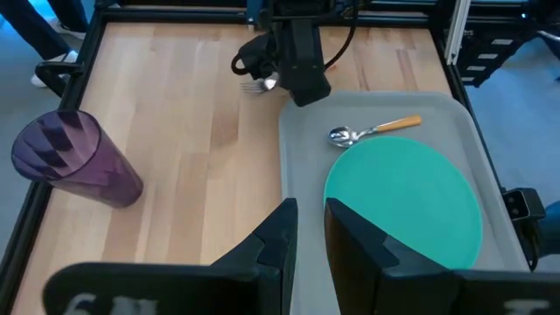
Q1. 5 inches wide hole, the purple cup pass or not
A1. yes

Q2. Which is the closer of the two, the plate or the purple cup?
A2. the purple cup

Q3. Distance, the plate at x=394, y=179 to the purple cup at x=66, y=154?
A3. approximately 19.2 inches

